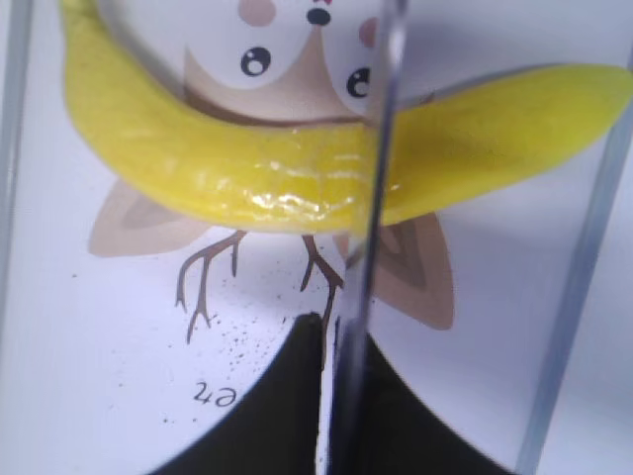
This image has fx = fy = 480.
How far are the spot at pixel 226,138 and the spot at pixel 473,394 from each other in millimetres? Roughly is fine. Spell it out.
One hundred thirty-two millimetres
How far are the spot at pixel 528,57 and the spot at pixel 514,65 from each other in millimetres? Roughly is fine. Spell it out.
Five millimetres
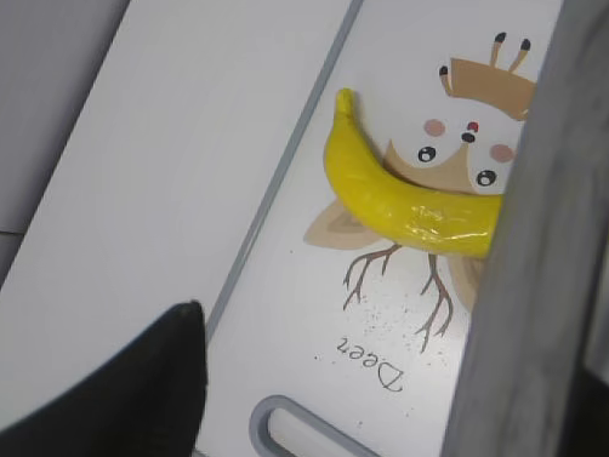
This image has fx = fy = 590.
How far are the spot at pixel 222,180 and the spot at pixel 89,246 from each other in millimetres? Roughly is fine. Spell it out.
One hundred nineteen millimetres
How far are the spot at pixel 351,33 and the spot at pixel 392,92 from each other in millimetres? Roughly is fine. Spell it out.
Fifty-two millimetres
